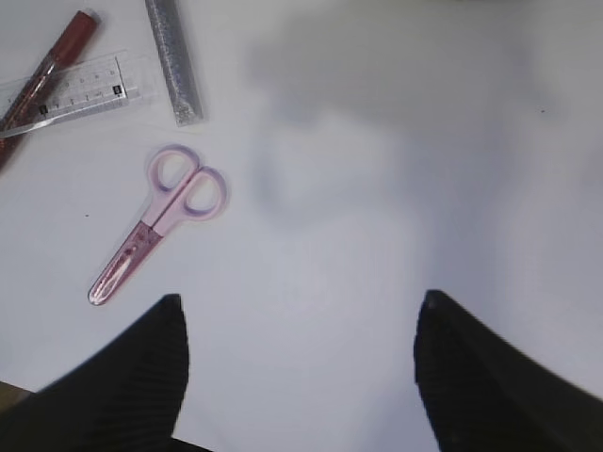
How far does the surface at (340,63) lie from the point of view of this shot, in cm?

28.1 centimeters, roughly.

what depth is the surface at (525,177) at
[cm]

Roughly 28.0 centimeters from the viewpoint.

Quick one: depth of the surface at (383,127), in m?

Its depth is about 0.284 meters.

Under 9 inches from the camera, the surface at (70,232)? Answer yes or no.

no

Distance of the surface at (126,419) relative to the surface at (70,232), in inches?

It comes to 10.4 inches.

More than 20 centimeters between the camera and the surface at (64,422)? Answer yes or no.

no

